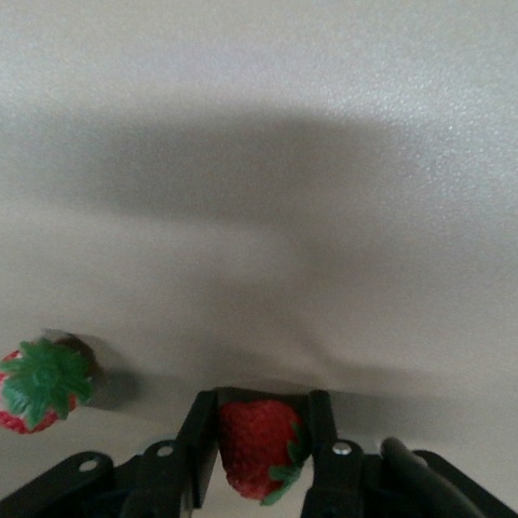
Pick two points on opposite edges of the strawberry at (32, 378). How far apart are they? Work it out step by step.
True size ≈ 3.1 cm
Edge pixels: (12, 353), (63, 418)
Apparent size = √((63 − 12)² + (418 − 353)²) = 83 px
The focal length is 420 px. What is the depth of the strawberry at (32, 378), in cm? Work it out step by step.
Depth = focal length × true size ÷ apparent size = 420 × 3.1 ÷ 83 = 15.7 cm
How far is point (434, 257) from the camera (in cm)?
13.9
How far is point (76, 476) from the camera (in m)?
0.104
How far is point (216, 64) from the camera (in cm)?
12.8
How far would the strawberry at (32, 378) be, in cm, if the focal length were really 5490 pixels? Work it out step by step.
Depth = focal length × true size ÷ apparent size = 5490 × 3.1 ÷ 83 = 205.0 cm
